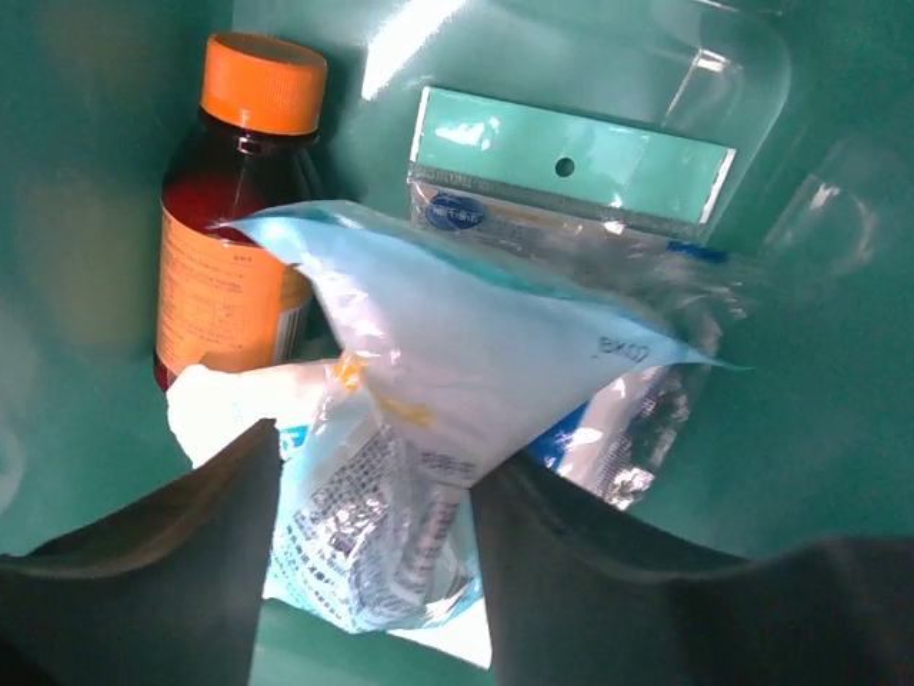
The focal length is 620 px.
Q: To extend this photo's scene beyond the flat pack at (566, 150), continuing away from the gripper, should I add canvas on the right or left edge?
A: right
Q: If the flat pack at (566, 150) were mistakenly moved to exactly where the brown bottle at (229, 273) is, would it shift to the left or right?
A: left
